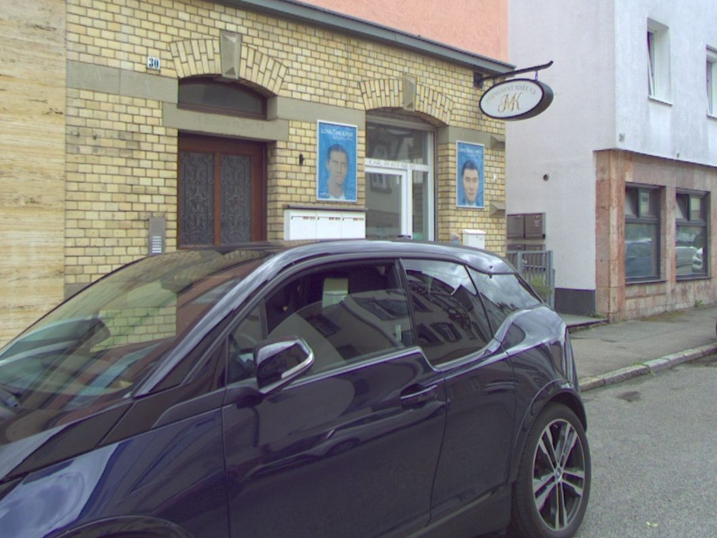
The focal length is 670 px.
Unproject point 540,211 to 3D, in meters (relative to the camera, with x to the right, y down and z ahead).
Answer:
(3.32, -1.02, 12.77)

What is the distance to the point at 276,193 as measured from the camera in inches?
283

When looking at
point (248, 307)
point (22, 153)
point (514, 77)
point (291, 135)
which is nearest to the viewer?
point (248, 307)

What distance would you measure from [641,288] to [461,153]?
5.40 metres

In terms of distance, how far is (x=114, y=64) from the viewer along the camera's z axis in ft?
19.1

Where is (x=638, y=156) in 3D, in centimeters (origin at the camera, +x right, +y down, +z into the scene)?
(499, -198, 1259)

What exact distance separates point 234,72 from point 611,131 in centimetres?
765

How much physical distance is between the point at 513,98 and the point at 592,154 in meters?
3.71

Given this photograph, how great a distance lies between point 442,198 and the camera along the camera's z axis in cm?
922

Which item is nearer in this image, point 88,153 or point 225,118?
point 88,153

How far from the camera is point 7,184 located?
5252mm

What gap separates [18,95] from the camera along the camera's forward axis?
5.24 meters

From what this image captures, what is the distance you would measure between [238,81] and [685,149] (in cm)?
1015

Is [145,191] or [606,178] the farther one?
[606,178]

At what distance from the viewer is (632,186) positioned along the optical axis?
12969 mm

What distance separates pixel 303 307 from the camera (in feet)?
14.6

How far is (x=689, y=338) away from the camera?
10.5 meters

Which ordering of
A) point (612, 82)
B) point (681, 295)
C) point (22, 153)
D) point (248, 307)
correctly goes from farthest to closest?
point (681, 295) > point (612, 82) > point (22, 153) > point (248, 307)

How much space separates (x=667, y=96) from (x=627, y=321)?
4264 millimetres

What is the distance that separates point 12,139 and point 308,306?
295 centimetres

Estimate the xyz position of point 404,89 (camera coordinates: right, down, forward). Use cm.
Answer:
(55, -215, 838)

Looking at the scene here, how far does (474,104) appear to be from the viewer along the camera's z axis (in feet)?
30.7
